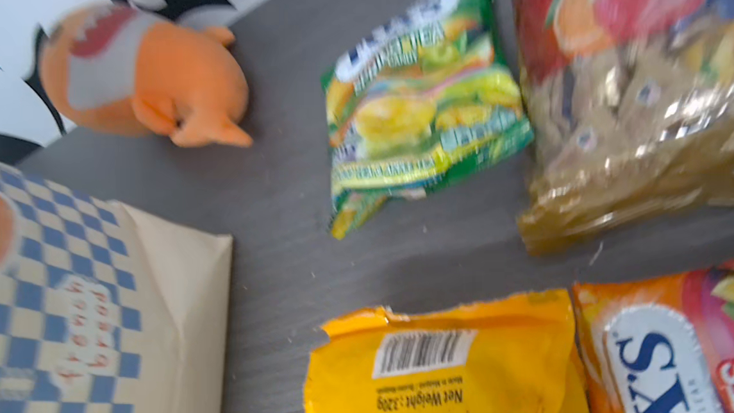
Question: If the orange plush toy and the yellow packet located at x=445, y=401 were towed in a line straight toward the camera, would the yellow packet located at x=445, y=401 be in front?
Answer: Yes.

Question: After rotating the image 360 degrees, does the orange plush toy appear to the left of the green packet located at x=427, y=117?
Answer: Yes.

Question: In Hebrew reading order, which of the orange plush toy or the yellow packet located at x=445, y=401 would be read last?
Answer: The orange plush toy.

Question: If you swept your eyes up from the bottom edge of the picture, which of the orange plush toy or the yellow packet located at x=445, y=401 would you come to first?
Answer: The yellow packet.

